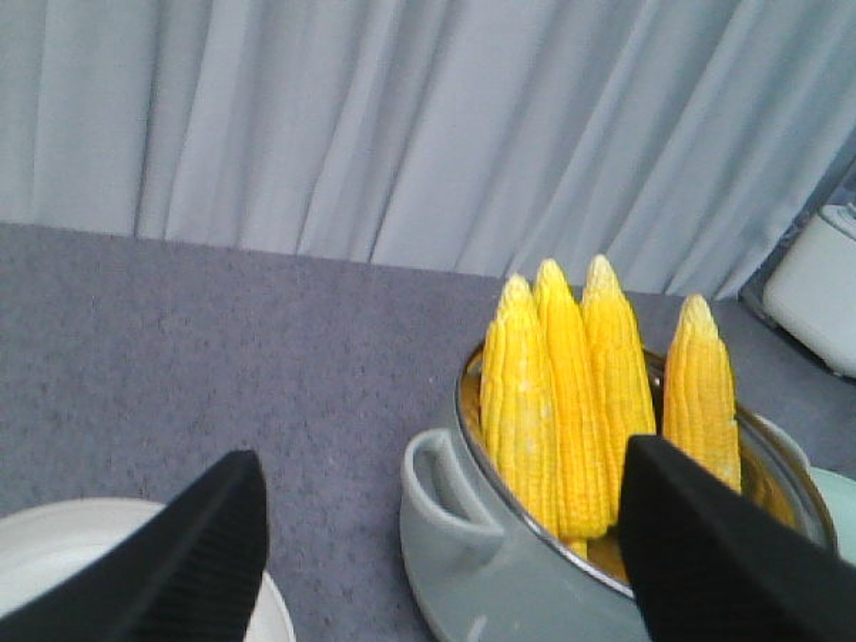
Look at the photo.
On screen, relative to the corn at (698, 419), is the white plate at (49, 541) up or down?
Down.

Across the image, toward the white plate at (49, 541), which way does the corn at (698, 419) need to go? Left or right?
Left.

